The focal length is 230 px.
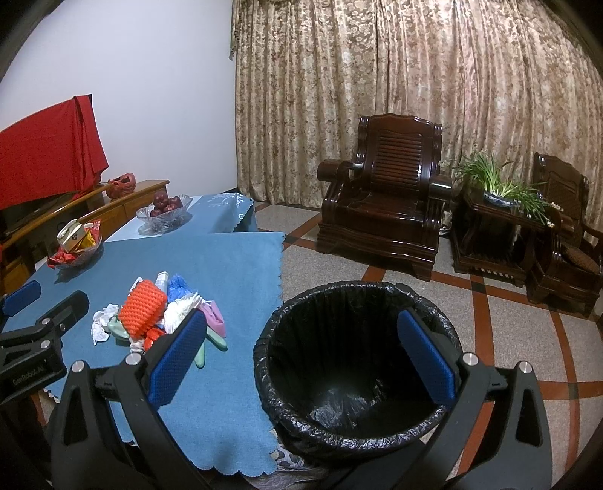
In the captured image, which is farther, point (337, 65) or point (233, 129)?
point (233, 129)

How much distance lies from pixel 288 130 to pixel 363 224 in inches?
51.56

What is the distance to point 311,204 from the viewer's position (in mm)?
2250

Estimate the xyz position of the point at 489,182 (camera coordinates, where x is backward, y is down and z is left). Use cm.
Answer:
(-108.1, -41.8, -120.8)

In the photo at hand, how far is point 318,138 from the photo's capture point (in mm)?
1937

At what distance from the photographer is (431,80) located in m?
1.219

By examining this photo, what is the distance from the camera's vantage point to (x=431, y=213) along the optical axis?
121.8cm

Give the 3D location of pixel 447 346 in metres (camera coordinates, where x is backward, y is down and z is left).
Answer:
(-0.074, 0.040, -0.059)

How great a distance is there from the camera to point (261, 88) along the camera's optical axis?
6.237 ft

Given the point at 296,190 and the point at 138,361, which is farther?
the point at 296,190

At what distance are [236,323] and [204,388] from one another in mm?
160

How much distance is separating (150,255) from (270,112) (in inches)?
74.30

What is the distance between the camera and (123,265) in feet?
2.060

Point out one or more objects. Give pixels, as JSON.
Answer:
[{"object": "black liner", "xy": [358, 362]}]

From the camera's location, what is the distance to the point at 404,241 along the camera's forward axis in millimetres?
1189

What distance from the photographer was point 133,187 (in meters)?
1.253

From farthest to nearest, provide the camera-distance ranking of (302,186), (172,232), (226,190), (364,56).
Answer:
(226,190) > (302,186) > (364,56) > (172,232)

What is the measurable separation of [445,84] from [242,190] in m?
2.315
